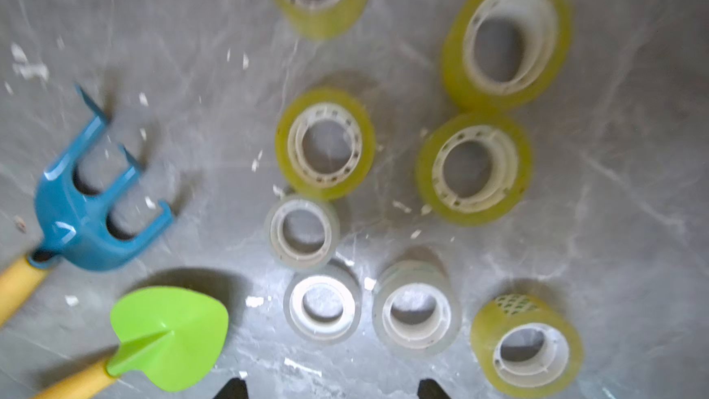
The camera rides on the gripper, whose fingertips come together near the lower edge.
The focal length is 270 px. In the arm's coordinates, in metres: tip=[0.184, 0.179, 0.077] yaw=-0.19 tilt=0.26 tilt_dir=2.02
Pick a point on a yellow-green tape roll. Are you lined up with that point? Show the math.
Yellow-green tape roll: pixel (536, 377)
Going straight down, the gripper lands at: (347, 297)
Offset right in the image ≈ 0.103 m
Offset up in the image ≈ -0.030 m
Image right, in the arm's axes = (cos(yaw), sin(yaw)) = (cos(-0.19), sin(-0.19)) = (0.982, -0.189)
Image up, in the arm's axes = (-sin(yaw), cos(yaw)) = (0.189, 0.982)
Move = offset right · image right + offset up · image up = 0.103 · (0.982, -0.189) + (-0.030) · (0.189, 0.982) = (0.095, -0.049) m
Target = tip + move = (0.184, 0.179) + (0.095, -0.049) = (0.279, 0.130) m
Length of the move = √(0.095² + (-0.049)²) = 0.107 m
Lined up (within 0.02 m)? 0.107 ≥ 0.02, so no
